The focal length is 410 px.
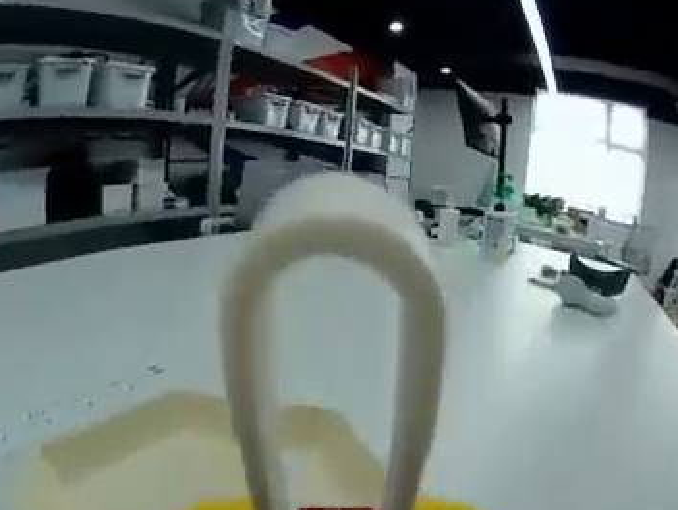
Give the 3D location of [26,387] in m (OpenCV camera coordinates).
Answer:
(-0.281, 0.106, 0.271)

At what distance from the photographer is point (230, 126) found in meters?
2.427

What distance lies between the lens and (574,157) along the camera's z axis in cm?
473.3

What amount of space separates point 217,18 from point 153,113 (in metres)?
0.996

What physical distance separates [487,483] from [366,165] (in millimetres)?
4254

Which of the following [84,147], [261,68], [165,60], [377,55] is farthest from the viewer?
[377,55]

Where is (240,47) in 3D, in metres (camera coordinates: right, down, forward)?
(-0.612, -1.358, 2.335)

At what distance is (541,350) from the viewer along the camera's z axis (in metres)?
0.472

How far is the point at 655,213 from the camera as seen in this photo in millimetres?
4152

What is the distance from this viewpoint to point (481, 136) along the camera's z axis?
1.910 m

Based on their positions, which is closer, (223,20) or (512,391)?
(512,391)

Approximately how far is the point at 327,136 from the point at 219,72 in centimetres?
126.0

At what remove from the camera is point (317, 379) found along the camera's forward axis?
0.358m

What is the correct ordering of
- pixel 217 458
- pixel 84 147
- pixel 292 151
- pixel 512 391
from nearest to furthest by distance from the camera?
pixel 217 458
pixel 512 391
pixel 84 147
pixel 292 151

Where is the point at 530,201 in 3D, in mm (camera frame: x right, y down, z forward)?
(1799, -552, 3554)

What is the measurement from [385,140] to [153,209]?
2620 mm

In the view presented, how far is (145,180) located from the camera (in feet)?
7.209

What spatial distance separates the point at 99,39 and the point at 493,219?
2305 millimetres

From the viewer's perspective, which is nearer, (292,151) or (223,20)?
(223,20)

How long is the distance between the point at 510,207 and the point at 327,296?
787 mm

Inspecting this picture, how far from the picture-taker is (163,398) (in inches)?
9.48

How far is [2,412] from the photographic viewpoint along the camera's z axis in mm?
229
